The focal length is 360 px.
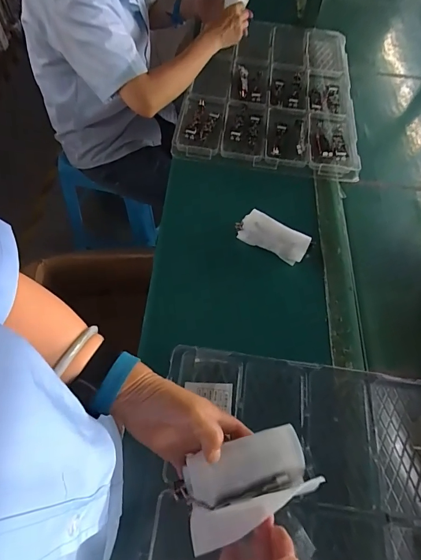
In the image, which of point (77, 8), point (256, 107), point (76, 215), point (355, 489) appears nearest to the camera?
point (355, 489)

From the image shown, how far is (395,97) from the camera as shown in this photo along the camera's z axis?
952 mm

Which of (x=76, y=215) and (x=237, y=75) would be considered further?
(x=76, y=215)

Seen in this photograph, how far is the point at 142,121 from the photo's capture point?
0.994m

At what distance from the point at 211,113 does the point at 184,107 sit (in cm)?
7.0

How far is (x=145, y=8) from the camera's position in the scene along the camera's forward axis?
2.898 feet

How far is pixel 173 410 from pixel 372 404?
13.54 inches

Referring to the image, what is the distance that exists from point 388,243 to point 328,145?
0.262 metres

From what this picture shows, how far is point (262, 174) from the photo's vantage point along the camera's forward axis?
2.458ft

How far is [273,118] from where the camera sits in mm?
835

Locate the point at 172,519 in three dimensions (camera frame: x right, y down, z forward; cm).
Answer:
(-4.6, 28.5, 42.3)

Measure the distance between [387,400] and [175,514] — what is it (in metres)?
0.338

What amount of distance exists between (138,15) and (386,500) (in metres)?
1.071

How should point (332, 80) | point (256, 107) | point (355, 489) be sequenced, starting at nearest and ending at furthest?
point (355, 489) → point (256, 107) → point (332, 80)

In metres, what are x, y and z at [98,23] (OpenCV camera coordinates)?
(-0.213, -0.489, 0.679)

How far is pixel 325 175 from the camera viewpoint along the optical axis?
0.751m

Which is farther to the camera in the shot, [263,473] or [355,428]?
[355,428]

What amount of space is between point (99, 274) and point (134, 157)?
368 mm

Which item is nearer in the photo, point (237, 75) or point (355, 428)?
point (355, 428)

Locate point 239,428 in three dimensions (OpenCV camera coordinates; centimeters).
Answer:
(3.0, 15.6, 37.6)

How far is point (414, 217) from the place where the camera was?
74.3cm

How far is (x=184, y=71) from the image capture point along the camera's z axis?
739 mm

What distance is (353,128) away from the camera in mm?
817
